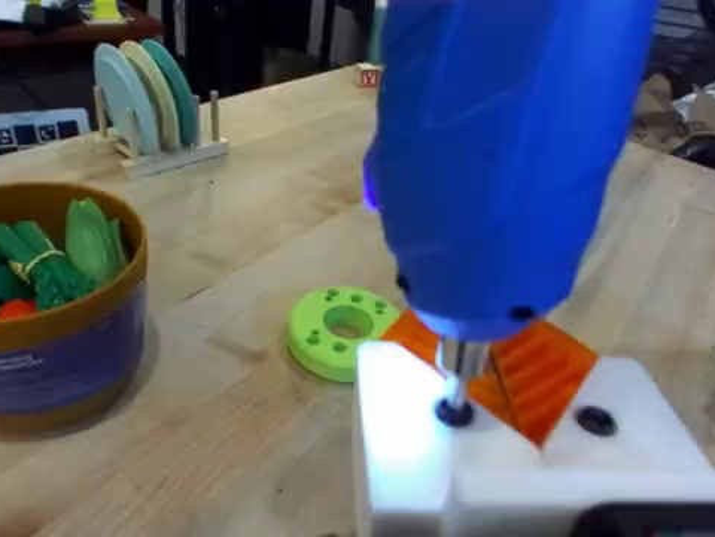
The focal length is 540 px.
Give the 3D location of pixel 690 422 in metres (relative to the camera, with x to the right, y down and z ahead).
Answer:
(0.240, 0.111, 0.400)

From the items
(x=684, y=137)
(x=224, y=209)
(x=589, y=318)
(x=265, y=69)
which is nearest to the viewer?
(x=589, y=318)

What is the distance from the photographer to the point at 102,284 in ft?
1.010

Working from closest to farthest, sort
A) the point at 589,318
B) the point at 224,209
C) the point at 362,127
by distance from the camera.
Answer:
the point at 589,318
the point at 224,209
the point at 362,127

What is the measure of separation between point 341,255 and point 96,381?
0.256 m

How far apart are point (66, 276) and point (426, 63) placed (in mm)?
271

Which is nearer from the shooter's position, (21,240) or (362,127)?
(21,240)

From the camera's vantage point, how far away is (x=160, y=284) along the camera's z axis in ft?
1.429

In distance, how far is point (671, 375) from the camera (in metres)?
0.440

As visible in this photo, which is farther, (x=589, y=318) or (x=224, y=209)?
(x=224, y=209)

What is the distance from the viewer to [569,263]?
0.102m

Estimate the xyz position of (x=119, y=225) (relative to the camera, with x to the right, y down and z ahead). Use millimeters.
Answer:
(-153, -27, 344)

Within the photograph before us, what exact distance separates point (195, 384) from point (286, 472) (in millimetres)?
89

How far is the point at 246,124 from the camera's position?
0.722 meters

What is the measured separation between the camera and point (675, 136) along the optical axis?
4.246ft

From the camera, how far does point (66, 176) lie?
55.0 cm

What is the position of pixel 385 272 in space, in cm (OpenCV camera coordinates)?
(2.5, 0.3, 49.6)

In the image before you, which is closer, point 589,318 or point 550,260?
point 550,260

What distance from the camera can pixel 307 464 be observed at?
1.058 feet

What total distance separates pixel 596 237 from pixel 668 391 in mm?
229

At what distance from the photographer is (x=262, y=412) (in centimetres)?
34.8

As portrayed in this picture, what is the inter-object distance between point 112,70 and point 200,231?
0.618 ft
